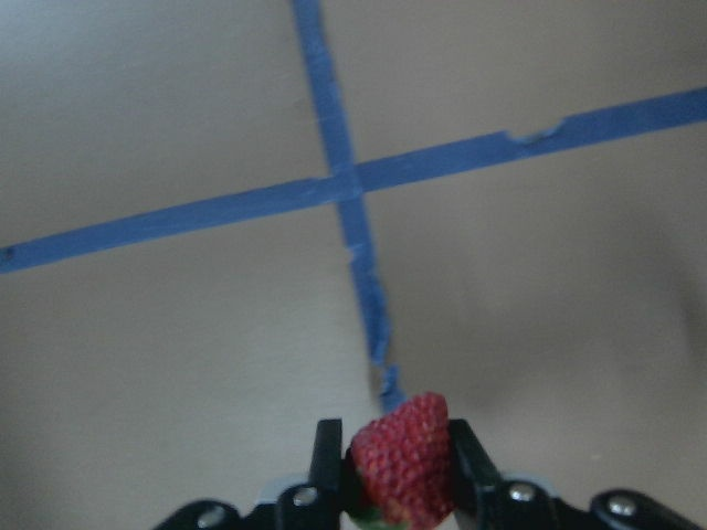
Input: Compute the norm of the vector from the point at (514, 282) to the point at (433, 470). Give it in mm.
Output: 68 mm
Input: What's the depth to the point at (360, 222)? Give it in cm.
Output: 17.3 cm
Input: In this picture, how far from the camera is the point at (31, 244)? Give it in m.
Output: 0.198 m
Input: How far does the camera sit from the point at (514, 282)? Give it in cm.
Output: 16.7 cm
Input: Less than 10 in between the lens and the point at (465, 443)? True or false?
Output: true
